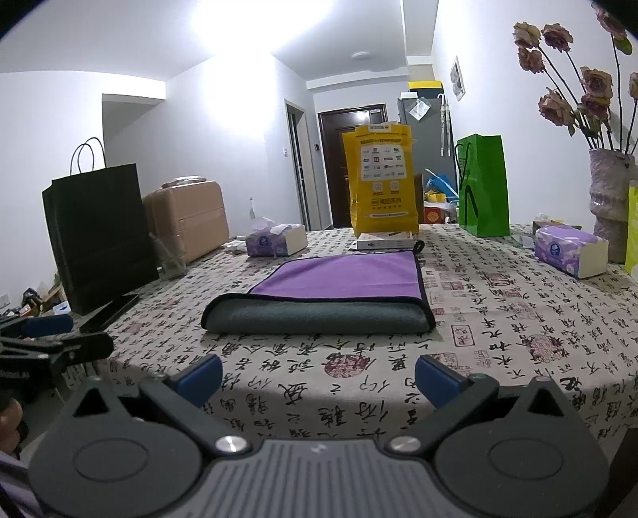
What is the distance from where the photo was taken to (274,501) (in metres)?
0.04

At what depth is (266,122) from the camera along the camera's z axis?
2912 millimetres

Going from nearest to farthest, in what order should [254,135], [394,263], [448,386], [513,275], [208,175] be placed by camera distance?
1. [448,386]
2. [513,275]
3. [394,263]
4. [254,135]
5. [208,175]

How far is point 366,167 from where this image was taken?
709 millimetres

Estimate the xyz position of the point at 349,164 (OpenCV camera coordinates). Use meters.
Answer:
(0.083, -0.349, 0.783)

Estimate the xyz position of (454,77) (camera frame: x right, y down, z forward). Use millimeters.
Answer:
(1151, -1810, 1868)

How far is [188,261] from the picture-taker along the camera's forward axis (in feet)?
2.59

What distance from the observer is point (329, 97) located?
4.31m

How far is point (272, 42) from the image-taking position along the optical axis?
2.57m

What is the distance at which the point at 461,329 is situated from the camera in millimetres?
305

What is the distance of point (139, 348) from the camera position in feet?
1.18

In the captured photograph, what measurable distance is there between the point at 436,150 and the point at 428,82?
34.45 inches

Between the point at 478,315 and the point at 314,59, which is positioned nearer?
the point at 478,315

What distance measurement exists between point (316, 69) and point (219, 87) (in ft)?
5.76

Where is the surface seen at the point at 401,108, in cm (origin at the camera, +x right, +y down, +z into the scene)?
(89.5, -198.9, 276.3)

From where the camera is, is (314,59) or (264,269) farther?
(314,59)

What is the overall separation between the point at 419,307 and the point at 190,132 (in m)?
3.66

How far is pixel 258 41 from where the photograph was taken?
8.176 feet

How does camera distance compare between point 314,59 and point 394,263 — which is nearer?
point 394,263

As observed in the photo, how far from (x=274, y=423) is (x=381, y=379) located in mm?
109

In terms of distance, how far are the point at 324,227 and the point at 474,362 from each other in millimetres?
4690

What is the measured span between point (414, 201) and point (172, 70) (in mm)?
3701

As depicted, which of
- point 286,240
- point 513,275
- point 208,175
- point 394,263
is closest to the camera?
point 513,275
